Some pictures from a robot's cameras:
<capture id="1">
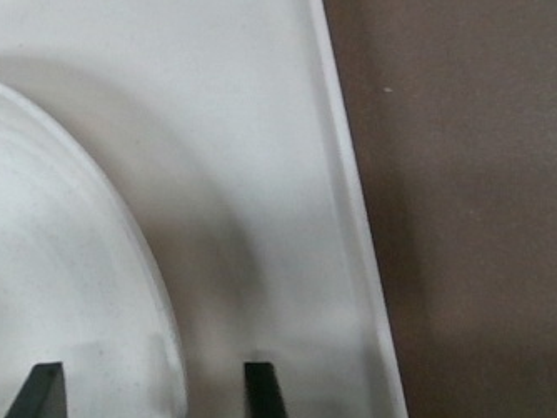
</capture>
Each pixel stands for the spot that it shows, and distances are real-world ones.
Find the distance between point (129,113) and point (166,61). 1.9 centimeters.
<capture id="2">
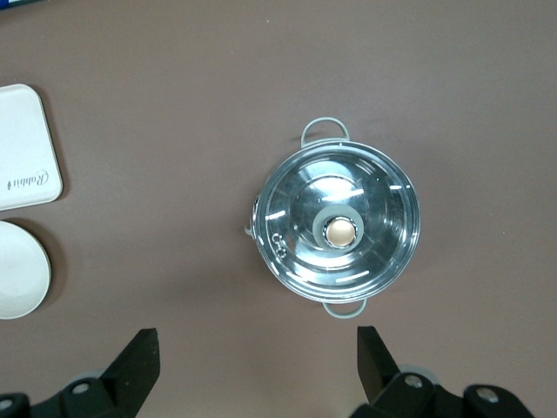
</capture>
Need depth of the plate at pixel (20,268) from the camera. 66.6 centimeters.
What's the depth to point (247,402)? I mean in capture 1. 14.7 centimeters.
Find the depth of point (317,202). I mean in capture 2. 57.8 centimeters.
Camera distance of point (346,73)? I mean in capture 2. 58.6 centimeters.
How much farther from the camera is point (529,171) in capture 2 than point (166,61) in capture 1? 41.7 centimeters.
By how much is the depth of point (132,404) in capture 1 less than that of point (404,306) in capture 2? 45.7 centimeters.
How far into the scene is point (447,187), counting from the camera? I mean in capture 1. 15.9 centimeters.
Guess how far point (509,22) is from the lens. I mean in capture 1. 15.3 centimeters.
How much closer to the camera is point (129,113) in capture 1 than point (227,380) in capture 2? 50.4 centimeters.
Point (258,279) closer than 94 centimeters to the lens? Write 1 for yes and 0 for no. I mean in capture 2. 1
